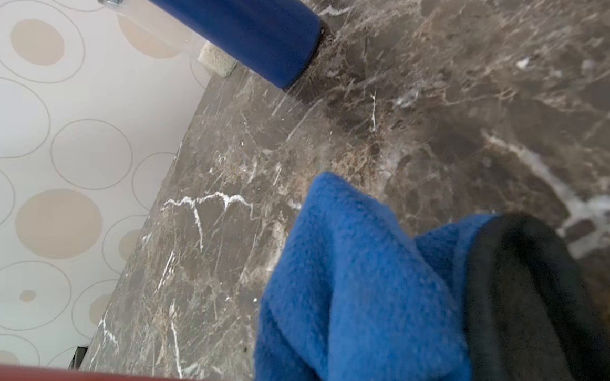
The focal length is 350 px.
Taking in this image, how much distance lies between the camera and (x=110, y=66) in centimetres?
60.8

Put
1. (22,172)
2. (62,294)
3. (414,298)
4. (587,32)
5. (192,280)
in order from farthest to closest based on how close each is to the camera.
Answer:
1. (62,294)
2. (22,172)
3. (192,280)
4. (587,32)
5. (414,298)

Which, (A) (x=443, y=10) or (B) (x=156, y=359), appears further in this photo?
(B) (x=156, y=359)

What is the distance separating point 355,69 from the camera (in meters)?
0.218

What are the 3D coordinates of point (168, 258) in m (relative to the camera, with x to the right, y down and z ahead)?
(-0.142, 0.069, 0.405)

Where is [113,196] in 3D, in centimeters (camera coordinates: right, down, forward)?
(-30.8, 1.0, 63.9)

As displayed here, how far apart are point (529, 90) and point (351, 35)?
15.1 cm

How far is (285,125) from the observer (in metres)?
0.278

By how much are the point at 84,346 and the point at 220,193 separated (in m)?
0.491

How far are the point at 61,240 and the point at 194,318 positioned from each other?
17.45 inches

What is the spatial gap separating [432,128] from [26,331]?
714mm

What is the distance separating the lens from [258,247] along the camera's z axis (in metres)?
0.239

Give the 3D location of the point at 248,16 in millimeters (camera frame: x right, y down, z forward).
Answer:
(-37, -114, 258)

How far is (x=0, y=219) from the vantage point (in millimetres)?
584

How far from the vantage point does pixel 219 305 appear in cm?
25.6

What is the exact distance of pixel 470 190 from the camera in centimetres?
11.8

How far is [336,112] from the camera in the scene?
219mm

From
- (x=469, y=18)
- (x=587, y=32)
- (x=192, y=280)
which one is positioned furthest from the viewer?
(x=192, y=280)

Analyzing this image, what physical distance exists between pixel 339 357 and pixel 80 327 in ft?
2.333

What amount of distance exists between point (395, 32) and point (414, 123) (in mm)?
68

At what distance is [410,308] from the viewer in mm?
67

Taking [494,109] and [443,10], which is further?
[443,10]
